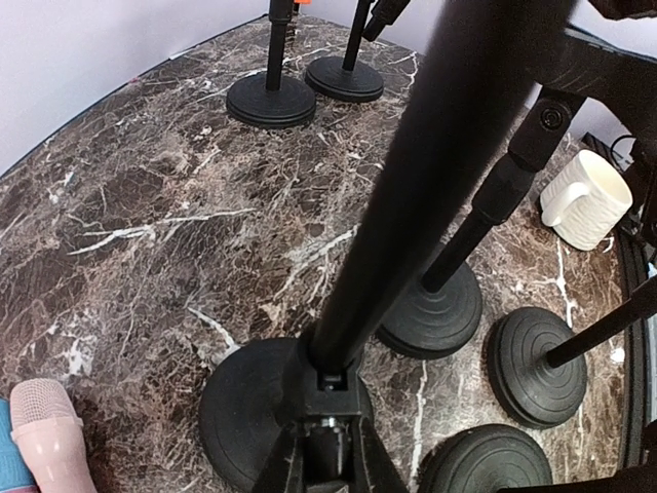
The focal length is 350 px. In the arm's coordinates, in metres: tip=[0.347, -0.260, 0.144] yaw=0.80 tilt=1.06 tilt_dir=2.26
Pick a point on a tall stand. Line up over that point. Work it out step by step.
Tall stand: pixel (350, 81)
Going straight down, the gripper lands at: (288, 454)
Gap right in the picture ≈ 0.059 m
Gap up in the picture ≈ 0.424 m
Picture right, in the arm's axes = (cos(yaw), sin(yaw)) = (cos(0.80), sin(0.80)) = (0.697, 0.717)
Picture up, in the arm's axes = (-sin(yaw), cos(yaw)) = (-0.717, 0.697)
Move = gap right × picture right + gap up × picture up = 0.059 × (0.697, 0.717) + 0.424 × (-0.717, 0.697) = (-0.263, 0.338) m
Target = tip + move = (0.347, -0.260) + (-0.263, 0.338) = (0.084, 0.078) m
Length of the move = √((-0.263)² + 0.338²) = 0.428 m
Lined up before the move (within 0.02 m)? 0.428 ≥ 0.02, so no
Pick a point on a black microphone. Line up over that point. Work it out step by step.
Black microphone: pixel (384, 14)
Going straight down, the gripper lands at: (288, 454)
Gap right in the picture ≈ 0.079 m
Gap up in the picture ≈ 0.424 m
Picture right, in the arm's axes = (cos(yaw), sin(yaw)) = (cos(0.80), sin(0.80)) = (0.697, 0.717)
Picture up, in the arm's axes = (-sin(yaw), cos(yaw)) = (-0.717, 0.697)
Move = gap right × picture right + gap up × picture up = 0.079 × (0.697, 0.717) + 0.424 × (-0.717, 0.697) = (-0.249, 0.352) m
Target = tip + move = (0.347, -0.260) + (-0.249, 0.352) = (0.098, 0.092) m
Length of the move = √((-0.249)² + 0.352²) = 0.431 m
Lined up before the move (within 0.02 m)? 0.431 ≥ 0.02, so no
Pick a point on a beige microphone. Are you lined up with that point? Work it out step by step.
Beige microphone: pixel (46, 425)
Going straight down, the gripper lands at: (288, 454)
Gap right in the picture ≈ -0.142 m
Gap up in the picture ≈ -0.009 m (measured parallel to the ground, though from here the point appears above the landing spot)
Picture right, in the arm's axes = (cos(yaw), sin(yaw)) = (cos(0.80), sin(0.80)) = (0.697, 0.717)
Picture up, in the arm's axes = (-sin(yaw), cos(yaw)) = (-0.717, 0.697)
Move = gap right × picture right + gap up × picture up = -0.142 × (0.697, 0.717) + (-0.009) × (-0.717, 0.697) = (-0.093, -0.108) m
Target = tip + move = (0.347, -0.260) + (-0.093, -0.108) = (0.254, -0.368) m
Length of the move = √((-0.093)² + (-0.108)²) = 0.143 m
Lined up (within 0.02 m)? 0.143 ≥ 0.02, so no
